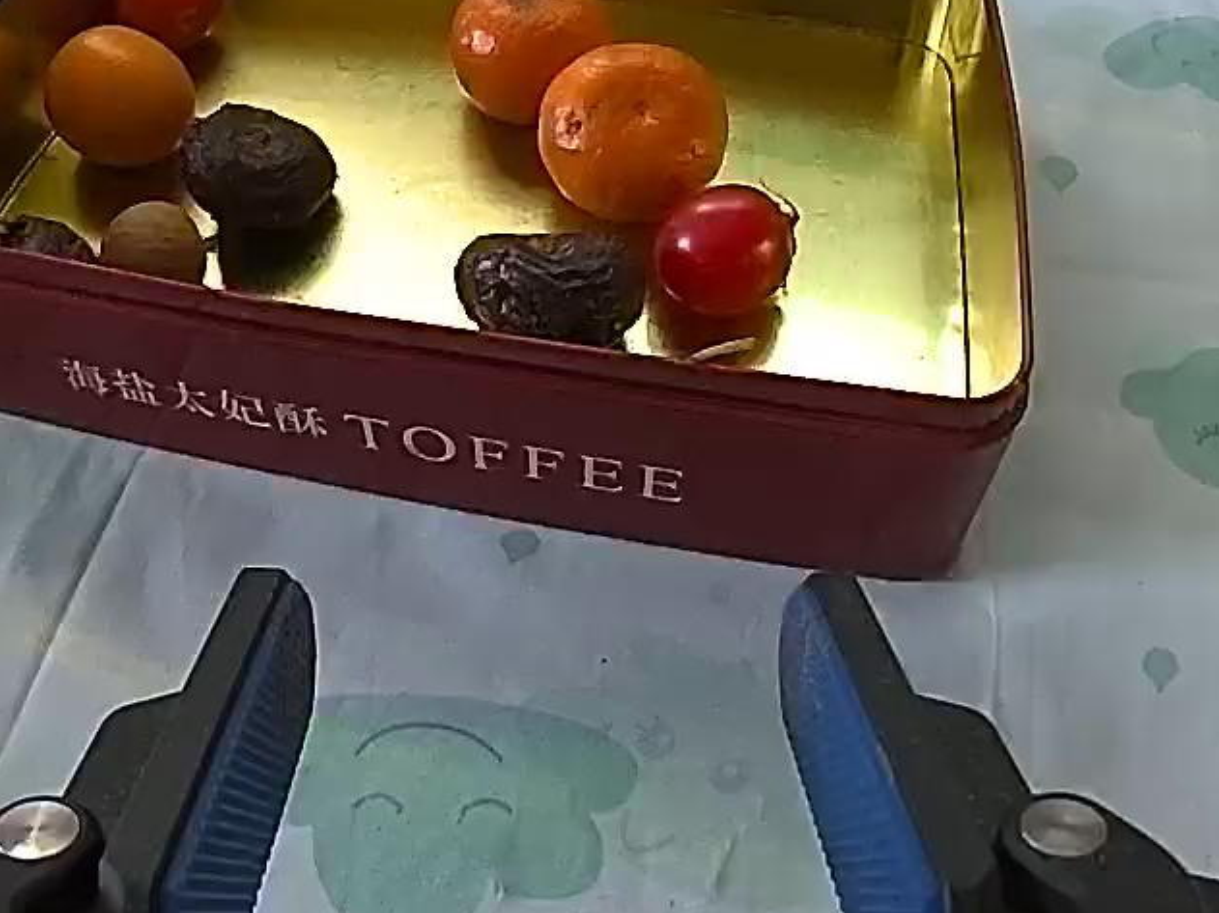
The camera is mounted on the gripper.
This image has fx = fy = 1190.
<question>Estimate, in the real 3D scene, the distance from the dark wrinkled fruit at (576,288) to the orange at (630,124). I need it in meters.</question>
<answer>Approximately 0.047 meters</answer>
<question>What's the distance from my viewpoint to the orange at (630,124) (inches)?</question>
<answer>Approximately 10.1 inches</answer>
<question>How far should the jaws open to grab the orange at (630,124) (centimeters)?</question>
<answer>Approximately 4.2 centimeters</answer>
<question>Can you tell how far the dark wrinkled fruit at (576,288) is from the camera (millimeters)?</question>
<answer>Approximately 229 millimeters</answer>
